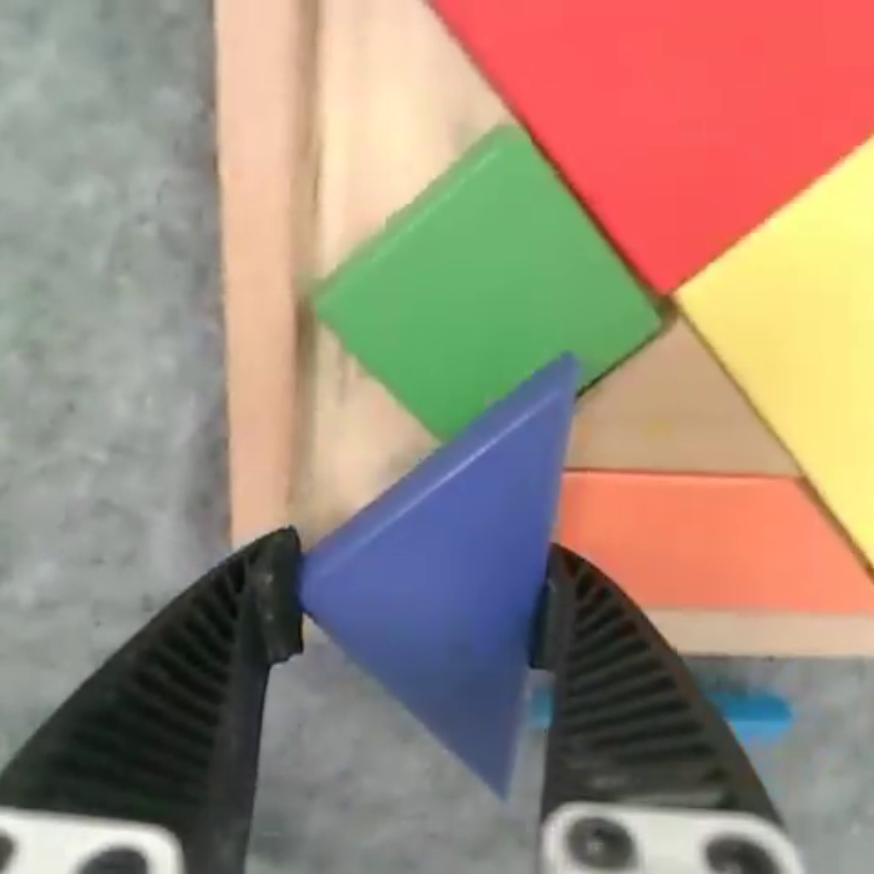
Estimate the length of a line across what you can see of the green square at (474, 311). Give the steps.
Actual size: about 3.7 cm
Edge pixels: (384, 384), (588, 221)
Size in pixels = sqrt((588 - 384)^2 + (384 - 221)^2) = 261 px
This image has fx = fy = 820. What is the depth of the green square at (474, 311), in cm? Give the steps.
Depth = focal length * actual size / size in pixels = 820 * 3.7 / 261 = 11.6 cm
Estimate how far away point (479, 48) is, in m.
0.10
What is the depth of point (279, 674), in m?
0.16
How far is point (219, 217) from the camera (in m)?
0.12
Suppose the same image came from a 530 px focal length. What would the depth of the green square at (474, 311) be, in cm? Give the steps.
Depth = focal length * actual size / size in pixels = 530 * 3.7 / 261 = 7.5 cm
